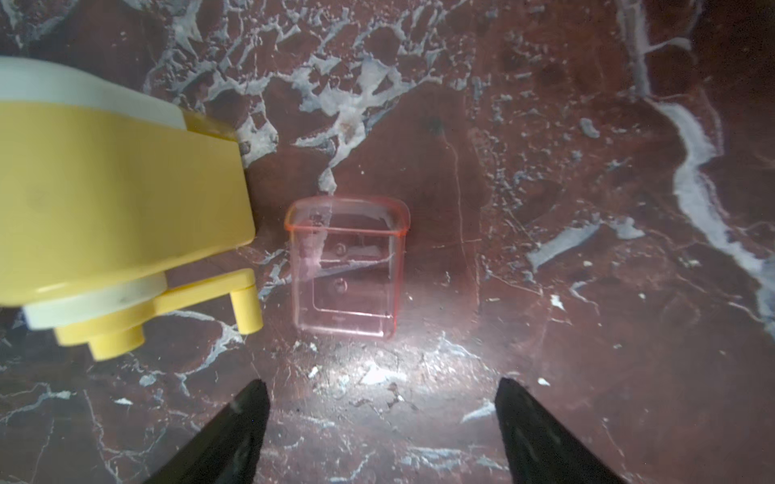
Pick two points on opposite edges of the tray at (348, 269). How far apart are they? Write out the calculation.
Real size ≈ 6.0 cm
Opposite edges: (290, 259), (402, 270)
Apparent size = √((402 - 290)² + (270 - 259)²) = 113 px
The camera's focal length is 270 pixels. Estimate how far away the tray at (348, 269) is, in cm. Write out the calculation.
Distance = focal length · real size / apparent size = 270 · 6.0 / 113 = 14.3 cm
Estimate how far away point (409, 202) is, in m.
0.14
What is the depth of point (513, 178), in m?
0.13
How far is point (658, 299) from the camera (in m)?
0.13
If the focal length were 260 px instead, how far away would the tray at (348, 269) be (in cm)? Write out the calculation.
Distance = focal length · real size / apparent size = 260 · 6.0 / 113 = 13.8 cm
